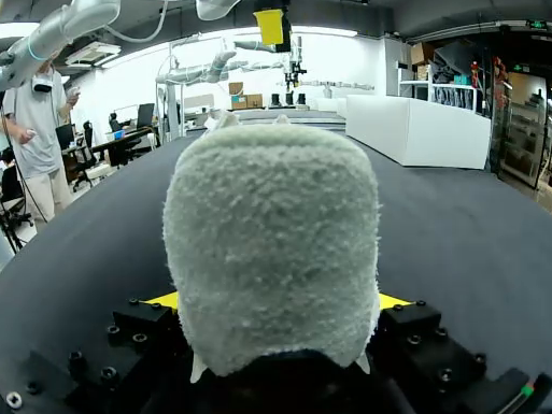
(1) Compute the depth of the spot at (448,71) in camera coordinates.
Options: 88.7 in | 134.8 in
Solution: 88.7 in
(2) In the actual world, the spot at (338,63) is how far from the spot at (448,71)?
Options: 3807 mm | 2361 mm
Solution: 2361 mm
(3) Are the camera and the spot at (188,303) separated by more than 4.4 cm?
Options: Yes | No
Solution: Yes
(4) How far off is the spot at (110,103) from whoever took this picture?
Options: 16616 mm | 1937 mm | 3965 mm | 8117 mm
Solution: 3965 mm
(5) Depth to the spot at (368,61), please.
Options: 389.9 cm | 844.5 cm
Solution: 389.9 cm
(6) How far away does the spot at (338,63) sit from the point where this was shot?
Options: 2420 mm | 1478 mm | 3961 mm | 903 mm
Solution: 3961 mm
